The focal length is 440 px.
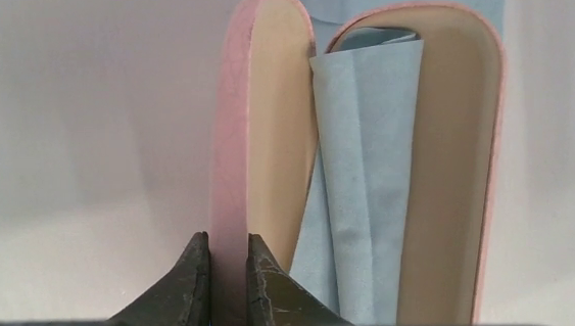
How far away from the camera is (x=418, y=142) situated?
0.170m

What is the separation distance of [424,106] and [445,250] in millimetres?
53

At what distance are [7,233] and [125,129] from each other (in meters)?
0.062

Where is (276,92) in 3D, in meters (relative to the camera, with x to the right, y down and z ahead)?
(-0.005, -0.025, 0.160)

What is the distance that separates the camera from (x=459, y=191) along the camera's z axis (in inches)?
6.45

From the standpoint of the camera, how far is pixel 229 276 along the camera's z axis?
0.112 meters

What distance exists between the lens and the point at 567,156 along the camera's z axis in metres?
0.276

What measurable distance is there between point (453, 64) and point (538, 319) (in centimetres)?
20.0

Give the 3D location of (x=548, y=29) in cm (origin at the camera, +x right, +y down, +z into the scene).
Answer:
(14.0, -7.2, 26.1)

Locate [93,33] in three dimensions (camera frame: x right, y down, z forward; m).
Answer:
(-0.076, -0.051, 0.168)

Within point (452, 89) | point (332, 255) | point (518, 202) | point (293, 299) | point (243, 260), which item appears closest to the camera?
point (293, 299)

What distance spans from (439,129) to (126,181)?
0.123m

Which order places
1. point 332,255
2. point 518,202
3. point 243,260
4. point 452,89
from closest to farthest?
point 243,260, point 452,89, point 332,255, point 518,202

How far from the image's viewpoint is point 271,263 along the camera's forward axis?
114 millimetres

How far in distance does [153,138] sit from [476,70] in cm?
12.3

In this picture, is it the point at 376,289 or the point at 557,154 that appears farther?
the point at 557,154

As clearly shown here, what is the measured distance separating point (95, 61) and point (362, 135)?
108 mm

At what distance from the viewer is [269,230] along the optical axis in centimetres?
16.5

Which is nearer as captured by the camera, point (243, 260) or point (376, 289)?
point (243, 260)

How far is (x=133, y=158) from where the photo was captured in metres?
0.178

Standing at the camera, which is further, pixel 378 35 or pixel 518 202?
pixel 518 202

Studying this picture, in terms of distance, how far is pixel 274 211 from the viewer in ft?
0.547

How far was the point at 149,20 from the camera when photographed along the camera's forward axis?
0.579 ft
